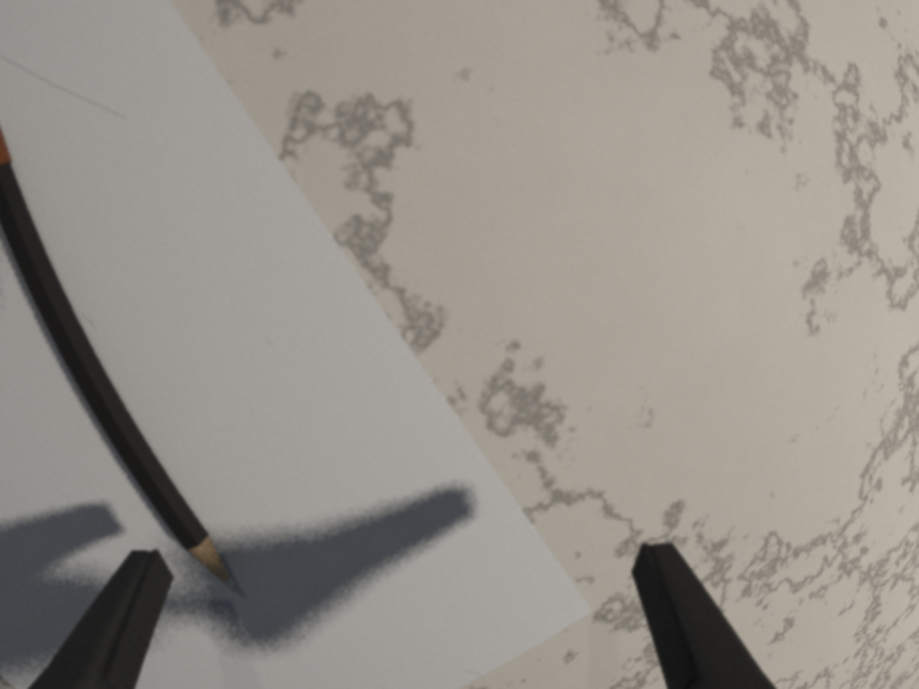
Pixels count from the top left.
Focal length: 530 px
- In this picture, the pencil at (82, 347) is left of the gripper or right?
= left
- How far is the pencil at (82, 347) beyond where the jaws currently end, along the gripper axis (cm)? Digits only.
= 2.6
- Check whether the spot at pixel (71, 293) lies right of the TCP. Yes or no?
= no
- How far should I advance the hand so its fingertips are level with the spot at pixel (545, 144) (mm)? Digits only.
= 58
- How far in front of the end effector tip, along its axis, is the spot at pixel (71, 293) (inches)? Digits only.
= 1.4
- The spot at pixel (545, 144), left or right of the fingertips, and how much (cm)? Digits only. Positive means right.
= 3.5
